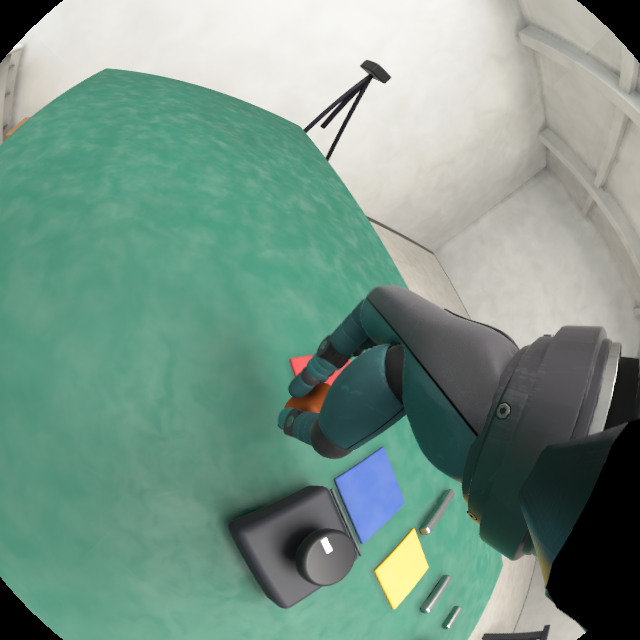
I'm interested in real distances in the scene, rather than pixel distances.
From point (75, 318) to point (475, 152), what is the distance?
13.012 ft

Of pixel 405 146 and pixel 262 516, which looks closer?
pixel 262 516

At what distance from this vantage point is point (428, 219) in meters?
3.675

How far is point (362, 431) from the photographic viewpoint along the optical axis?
0.279 feet

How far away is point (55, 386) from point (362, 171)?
2.918 metres

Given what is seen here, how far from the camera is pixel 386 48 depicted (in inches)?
41.30

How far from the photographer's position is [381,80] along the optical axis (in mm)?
760

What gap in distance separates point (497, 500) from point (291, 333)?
11.38 inches

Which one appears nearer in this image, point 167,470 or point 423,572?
point 167,470

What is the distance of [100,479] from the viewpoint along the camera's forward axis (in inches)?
4.23

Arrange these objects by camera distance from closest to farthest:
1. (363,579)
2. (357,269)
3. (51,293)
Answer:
1. (51,293)
2. (363,579)
3. (357,269)

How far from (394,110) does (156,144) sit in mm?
2388

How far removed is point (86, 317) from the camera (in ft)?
0.512

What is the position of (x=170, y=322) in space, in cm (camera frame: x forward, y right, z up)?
(21.5, -14.9, -0.2)

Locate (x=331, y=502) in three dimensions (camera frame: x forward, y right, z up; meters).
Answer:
(0.188, 0.011, -0.171)

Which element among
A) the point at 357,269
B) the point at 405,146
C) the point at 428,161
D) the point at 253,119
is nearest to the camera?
the point at 357,269

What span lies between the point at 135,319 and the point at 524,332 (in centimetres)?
526.1

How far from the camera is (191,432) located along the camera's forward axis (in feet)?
0.590

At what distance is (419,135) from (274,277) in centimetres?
282.8

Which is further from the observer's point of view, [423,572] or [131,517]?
[423,572]

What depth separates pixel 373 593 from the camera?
0.549ft

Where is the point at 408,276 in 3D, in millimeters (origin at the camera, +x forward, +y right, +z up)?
(2964, 1120, 551)

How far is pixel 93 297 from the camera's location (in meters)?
0.167
